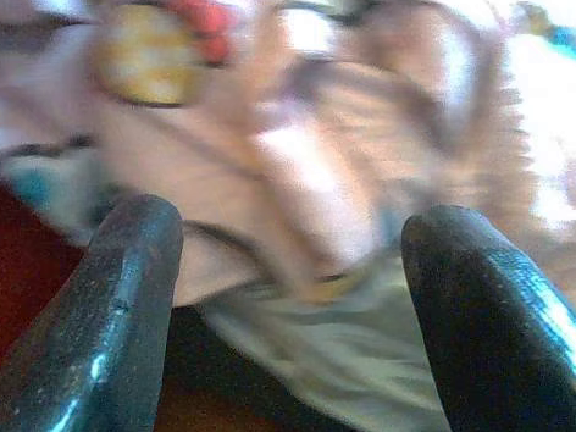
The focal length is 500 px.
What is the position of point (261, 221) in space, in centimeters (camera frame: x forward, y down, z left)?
(28.9, 0.3, 1.7)

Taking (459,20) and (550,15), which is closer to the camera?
(459,20)

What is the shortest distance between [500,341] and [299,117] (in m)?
0.220

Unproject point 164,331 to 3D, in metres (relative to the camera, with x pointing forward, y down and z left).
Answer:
(0.083, 0.020, 0.021)

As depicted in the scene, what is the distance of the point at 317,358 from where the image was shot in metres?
0.406

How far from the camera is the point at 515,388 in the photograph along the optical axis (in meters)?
0.064

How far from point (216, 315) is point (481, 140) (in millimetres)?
268

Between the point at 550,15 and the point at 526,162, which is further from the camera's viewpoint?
the point at 550,15

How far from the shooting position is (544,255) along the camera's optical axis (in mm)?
289

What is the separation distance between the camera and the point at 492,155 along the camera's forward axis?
0.299 m

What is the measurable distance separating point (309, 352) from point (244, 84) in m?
0.229

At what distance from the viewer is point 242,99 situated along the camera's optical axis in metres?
0.278

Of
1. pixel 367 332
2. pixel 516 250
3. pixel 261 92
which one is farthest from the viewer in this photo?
pixel 367 332

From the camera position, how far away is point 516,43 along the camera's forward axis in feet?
0.959

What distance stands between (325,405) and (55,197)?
299mm

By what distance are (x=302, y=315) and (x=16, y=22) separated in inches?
11.20

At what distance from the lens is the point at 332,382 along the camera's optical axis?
1.377 feet

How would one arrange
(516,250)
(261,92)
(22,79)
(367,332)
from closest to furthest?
1. (516,250)
2. (261,92)
3. (22,79)
4. (367,332)

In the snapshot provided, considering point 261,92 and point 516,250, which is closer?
point 516,250

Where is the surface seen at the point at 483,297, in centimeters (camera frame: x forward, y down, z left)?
(7.1, 1.1, -2.7)

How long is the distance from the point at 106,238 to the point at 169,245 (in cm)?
1.3

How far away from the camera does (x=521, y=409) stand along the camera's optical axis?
0.063 m

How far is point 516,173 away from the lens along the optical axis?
11.56 inches
